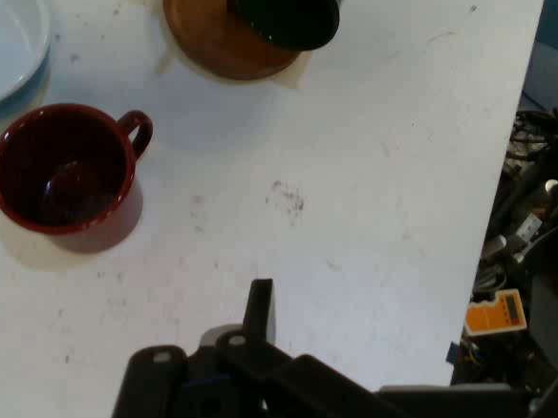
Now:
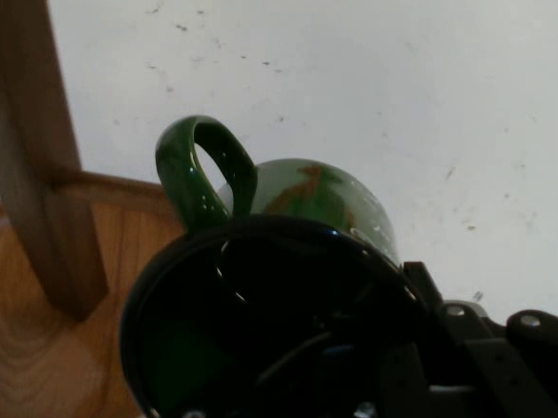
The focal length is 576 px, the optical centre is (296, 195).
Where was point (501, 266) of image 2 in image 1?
out of view
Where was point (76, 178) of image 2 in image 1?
out of view
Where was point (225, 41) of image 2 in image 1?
out of view
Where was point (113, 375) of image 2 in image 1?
[265, 48]
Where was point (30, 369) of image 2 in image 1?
[222, 45]
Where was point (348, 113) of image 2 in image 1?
out of view
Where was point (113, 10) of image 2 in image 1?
out of view
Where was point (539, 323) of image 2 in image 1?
on the gripper
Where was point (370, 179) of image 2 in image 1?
out of view
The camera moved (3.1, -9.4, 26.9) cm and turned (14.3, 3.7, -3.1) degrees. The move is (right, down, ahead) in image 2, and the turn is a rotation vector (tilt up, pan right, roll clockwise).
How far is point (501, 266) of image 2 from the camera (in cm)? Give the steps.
Same point in image 1: out of view, so can't triangulate
Depth ~ 39.3 cm
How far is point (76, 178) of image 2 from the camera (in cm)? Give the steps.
Same point in image 1: out of view, so can't triangulate
Depth ~ 19.5 cm
